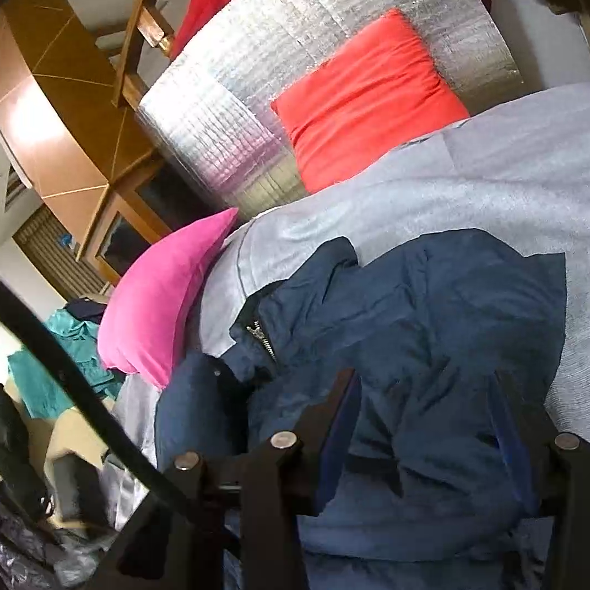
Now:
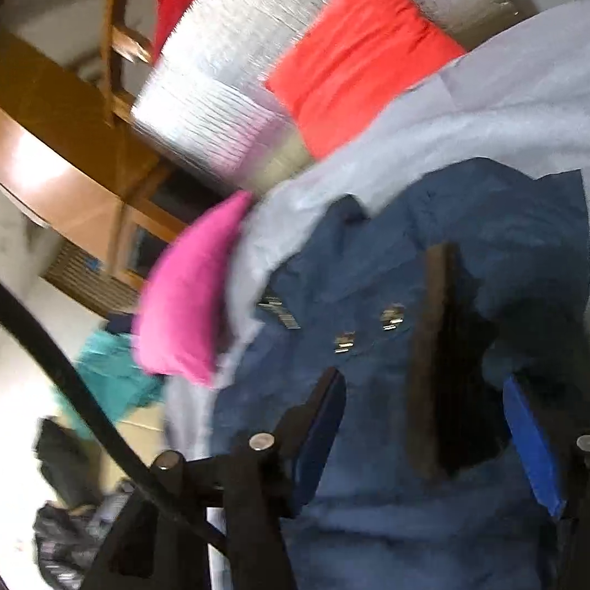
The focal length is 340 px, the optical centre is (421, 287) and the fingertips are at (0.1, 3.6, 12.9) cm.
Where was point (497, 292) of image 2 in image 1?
[484, 354]
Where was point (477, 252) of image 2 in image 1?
[468, 317]
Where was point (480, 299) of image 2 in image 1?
[468, 358]
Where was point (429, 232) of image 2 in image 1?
[422, 291]
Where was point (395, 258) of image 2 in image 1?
[385, 309]
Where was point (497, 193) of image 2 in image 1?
[492, 266]
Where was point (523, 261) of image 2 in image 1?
[508, 330]
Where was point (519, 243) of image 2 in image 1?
[506, 314]
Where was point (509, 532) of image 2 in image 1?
[473, 561]
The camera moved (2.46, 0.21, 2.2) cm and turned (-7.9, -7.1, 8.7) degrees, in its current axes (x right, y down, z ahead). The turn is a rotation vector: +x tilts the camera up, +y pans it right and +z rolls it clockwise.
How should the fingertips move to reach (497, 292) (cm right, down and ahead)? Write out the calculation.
In image 1: (484, 354)
Lens distortion: small
Without the rotation = (484, 354) rotated by (7.9, 7.1, -8.7) degrees = (534, 294)
Shift in x = 534 - 497 = 37 px
Pixels from centre = 534 - 421 = 113 px
Depth = (focal length * move right - pixels from centre * move ahead) / shift = (340 * 2.46 - 113 * 2.2) / 37 = (836.4 - 248.6) / 37 = 587.8 / 37 = 15.9 cm
Right of the camera = (x - centre x) * depth / focal length = (497 - 421) * 15.9 / 340 = 3.6 cm
Down from the camera = (y - centre y) * depth / focal length = (292 - 287) * 15.9 / 340 = 0.2 cm
Offset = (right, down, depth) - fingertips = (3.6, 0.2, 15.9) - (0.1, 3.6, 12.9) = (3.5, -3.4, 3.0) cm
Is that point where the fingertips would close? no
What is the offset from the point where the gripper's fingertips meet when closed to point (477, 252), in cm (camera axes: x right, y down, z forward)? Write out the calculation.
In image 1: (468, 317)
Lens distortion: small
Without the rotation = (468, 317) rotated by (7.9, 7.1, -8.7) degrees = (512, 259)
Shift in x = 512 - 477 = 35 px
Pixels from centre = 512 - 421 = 91 px
Depth = (focal length * move right - pixels from centre * move ahead) / shift = (340 * 2.46 - 91 * 2.2) / 35 = (836.4 - 200.2) / 35 = 636.2 / 35 = 18.2 cm
Right of the camera = (x - centre x) * depth / focal length = (477 - 421) * 18.2 / 340 = 3.0 cm
Down from the camera = (y - centre y) * depth / focal length = (252 - 287) * 18.2 / 340 = -1.9 cm
Offset = (right, down, depth) - fingertips = (3.0, -1.9, 18.2) - (0.1, 3.6, 12.9) = (2.9, -5.5, 5.3) cm
Is that point where the fingertips would close? no
